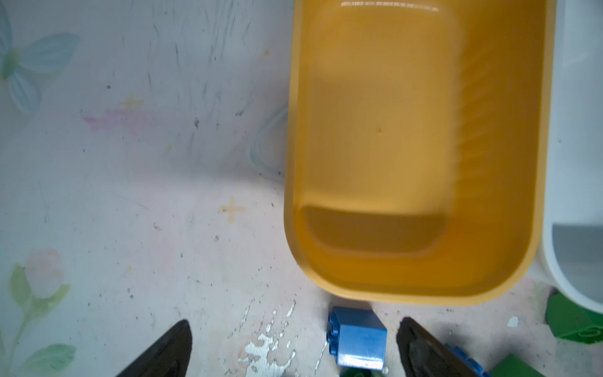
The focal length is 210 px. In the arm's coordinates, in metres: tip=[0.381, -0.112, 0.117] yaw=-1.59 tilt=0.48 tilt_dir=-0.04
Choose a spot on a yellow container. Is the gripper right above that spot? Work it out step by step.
Yellow container: pixel (419, 96)
Where the gripper would land: (290, 263)
Error right in the picture ~ 0.120 m
Error up in the picture ~ 0.145 m
Picture right, in the arm's axes = (cos(yaw), sin(yaw)) = (cos(-1.59), sin(-1.59)) = (-0.019, -1.000)
Picture up, in the arm's axes = (-sin(yaw), cos(yaw)) = (1.000, -0.019)
Move = error right * picture right + error up * picture up = 0.120 * (-0.019, -1.000) + 0.145 * (1.000, -0.019) = (0.143, -0.123) m
New position = tip + move = (0.381, -0.112) + (0.143, -0.123) = (0.524, -0.235) m
Distance to move = sqrt(0.143**2 + (-0.123)**2) = 0.189 m
Lined up (within 0.02 m)? 0.189 >= 0.02, so no
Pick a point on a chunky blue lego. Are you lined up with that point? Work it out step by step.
Chunky blue lego: pixel (356, 334)
Where the gripper would land: (290, 263)
Error right in the picture ~ 0.053 m
Error up in the picture ~ -0.046 m
Picture right, in the arm's axes = (cos(yaw), sin(yaw)) = (cos(-1.59), sin(-1.59)) = (-0.019, -1.000)
Picture up, in the arm's axes = (-sin(yaw), cos(yaw)) = (1.000, -0.019)
Move = error right * picture right + error up * picture up = 0.053 * (-0.019, -1.000) + (-0.046) * (1.000, -0.019) = (-0.047, -0.052) m
New position = tip + move = (0.381, -0.112) + (-0.047, -0.052) = (0.334, -0.164) m
Distance to move = sqrt((-0.047)**2 + (-0.052)**2) = 0.070 m
Lined up (within 0.02 m)? 0.070 >= 0.02, so no
